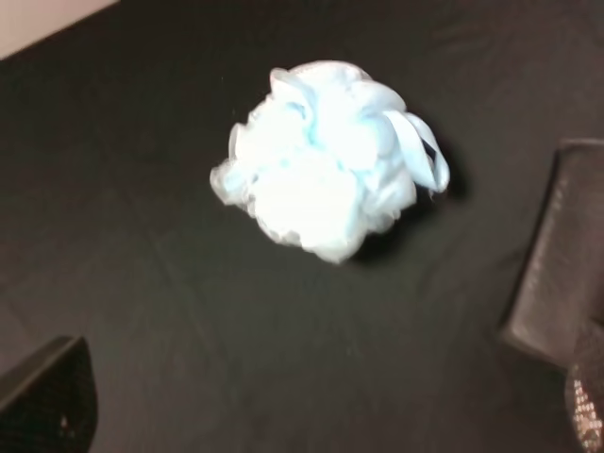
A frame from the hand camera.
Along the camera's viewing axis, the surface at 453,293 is 46 centimetres out.
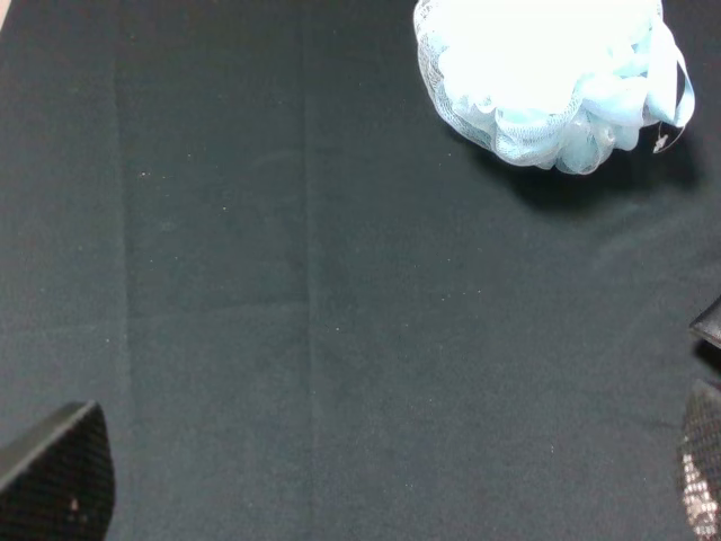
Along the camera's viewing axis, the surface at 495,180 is 44 centimetres out.
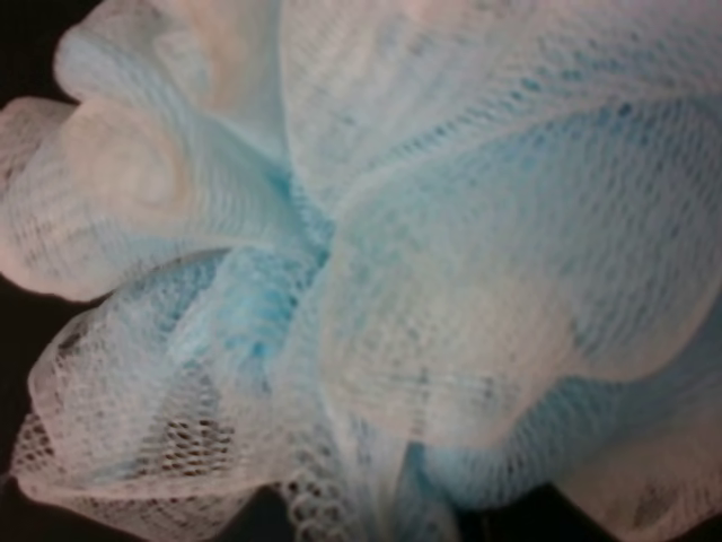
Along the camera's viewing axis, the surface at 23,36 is 18 centimetres out.
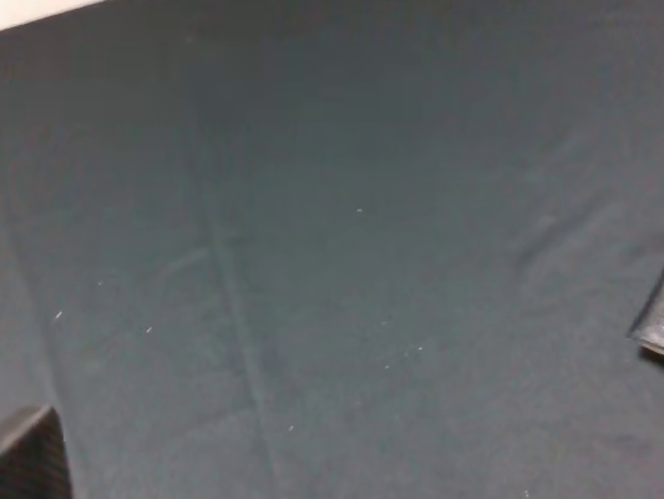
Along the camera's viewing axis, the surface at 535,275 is 45 centimetres out.
